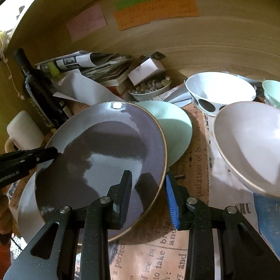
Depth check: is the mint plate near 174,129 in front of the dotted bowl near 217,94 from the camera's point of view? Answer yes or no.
yes
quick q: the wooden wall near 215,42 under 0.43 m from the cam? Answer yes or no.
yes
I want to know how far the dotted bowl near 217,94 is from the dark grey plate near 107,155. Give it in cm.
26.4 cm
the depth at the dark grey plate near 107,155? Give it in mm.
178 mm
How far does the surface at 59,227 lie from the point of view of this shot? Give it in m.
0.051 m
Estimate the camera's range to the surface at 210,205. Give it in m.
0.121 m
